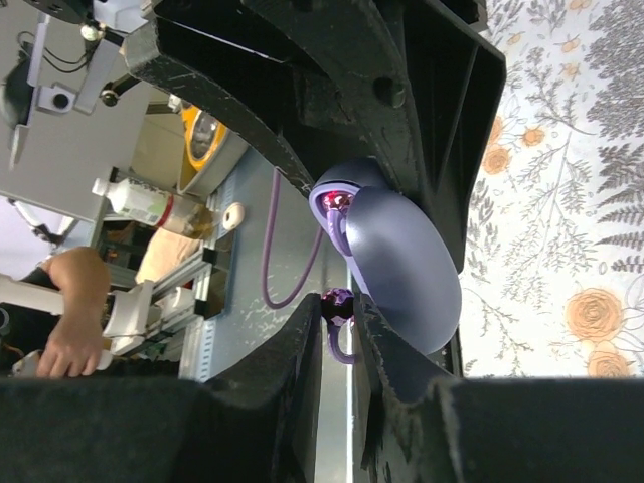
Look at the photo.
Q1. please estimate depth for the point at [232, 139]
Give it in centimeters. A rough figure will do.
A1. 86

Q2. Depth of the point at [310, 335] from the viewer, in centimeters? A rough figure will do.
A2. 10

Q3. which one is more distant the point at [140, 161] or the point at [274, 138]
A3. point at [140, 161]

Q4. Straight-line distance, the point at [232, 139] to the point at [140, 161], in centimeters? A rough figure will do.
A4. 211

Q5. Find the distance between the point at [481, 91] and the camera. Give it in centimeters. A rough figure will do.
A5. 15

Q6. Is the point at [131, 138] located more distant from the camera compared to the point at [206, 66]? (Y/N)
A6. Y.

